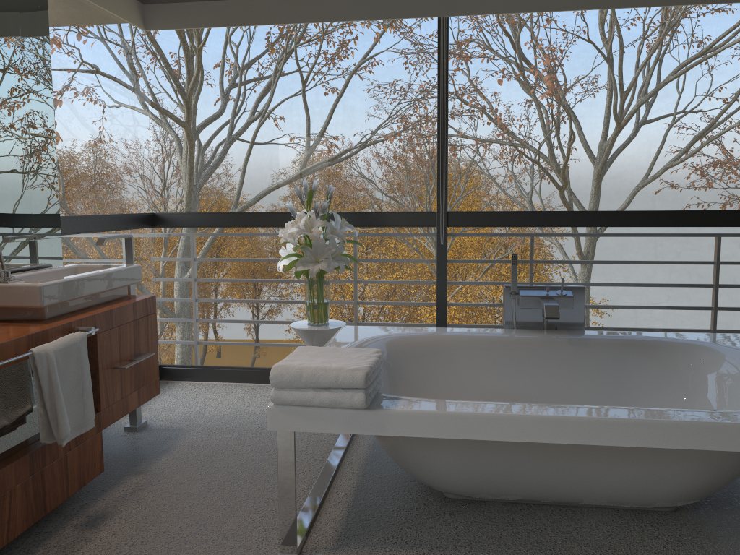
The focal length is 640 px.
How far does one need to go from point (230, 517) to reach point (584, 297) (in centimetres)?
195

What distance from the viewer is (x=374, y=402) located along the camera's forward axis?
2.05 m

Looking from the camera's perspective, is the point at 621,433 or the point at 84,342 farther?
the point at 84,342

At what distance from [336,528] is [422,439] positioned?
0.44 m

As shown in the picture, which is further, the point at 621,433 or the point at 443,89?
the point at 443,89

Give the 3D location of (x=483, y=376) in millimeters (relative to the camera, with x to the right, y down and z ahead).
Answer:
(536, 498, 3020)

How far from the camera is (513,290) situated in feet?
10.5

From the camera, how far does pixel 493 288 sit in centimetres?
3481

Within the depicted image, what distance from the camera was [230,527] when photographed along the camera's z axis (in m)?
2.26

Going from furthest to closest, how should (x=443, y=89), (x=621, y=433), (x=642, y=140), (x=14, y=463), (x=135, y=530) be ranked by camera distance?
1. (x=642, y=140)
2. (x=443, y=89)
3. (x=135, y=530)
4. (x=14, y=463)
5. (x=621, y=433)

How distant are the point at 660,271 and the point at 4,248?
14.9ft

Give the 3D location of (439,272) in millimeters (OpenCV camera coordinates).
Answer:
(414, 6, 3804)

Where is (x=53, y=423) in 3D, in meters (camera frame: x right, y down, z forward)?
(-1.06, 0.51, 2.14)

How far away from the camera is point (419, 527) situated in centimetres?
226

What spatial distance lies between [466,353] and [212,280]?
5.92m

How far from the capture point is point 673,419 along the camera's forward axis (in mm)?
1871

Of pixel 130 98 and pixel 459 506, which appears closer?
pixel 459 506

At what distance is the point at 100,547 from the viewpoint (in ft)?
7.02

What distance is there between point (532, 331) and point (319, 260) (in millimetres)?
1125

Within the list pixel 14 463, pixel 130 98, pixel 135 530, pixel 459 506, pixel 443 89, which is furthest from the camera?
pixel 130 98

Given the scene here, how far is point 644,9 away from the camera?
17.7 ft

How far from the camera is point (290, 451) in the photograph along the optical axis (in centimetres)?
204

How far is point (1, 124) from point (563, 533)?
269 centimetres
